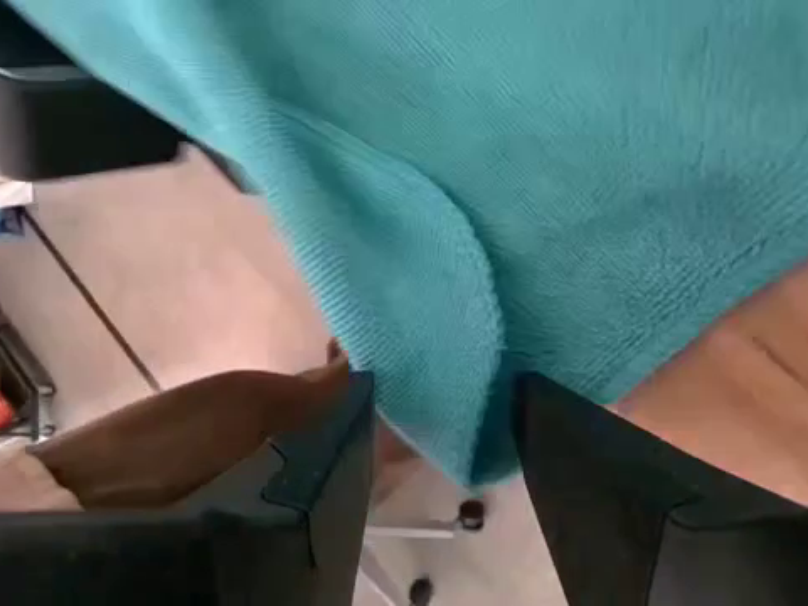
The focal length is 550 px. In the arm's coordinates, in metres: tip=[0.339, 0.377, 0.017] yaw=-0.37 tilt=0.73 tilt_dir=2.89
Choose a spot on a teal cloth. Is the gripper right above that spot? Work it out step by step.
Teal cloth: pixel (467, 216)
Going straight down, the gripper lands at: (467, 387)
Error right in the image ≈ -0.007 m
Error up in the image ≈ 0.034 m
Image right, in the arm's axes = (cos(yaw), sin(yaw)) = (cos(-0.37), sin(-0.37)) = (0.932, -0.362)
Image up, in the arm's axes = (-sin(yaw), cos(yaw)) = (0.362, 0.932)
Move = error right × image right + error up × image up = -0.007 × (0.932, -0.362) + 0.034 × (0.362, 0.932) = (0.006, 0.034) m
Goal = tip + move = (0.339, 0.377) + (0.006, 0.034) = (0.345, 0.411) m
Distance to move = √(0.006² + 0.034²) = 0.035 m
Lined up (within 0.02 m)? 0.035 ≥ 0.02, so no
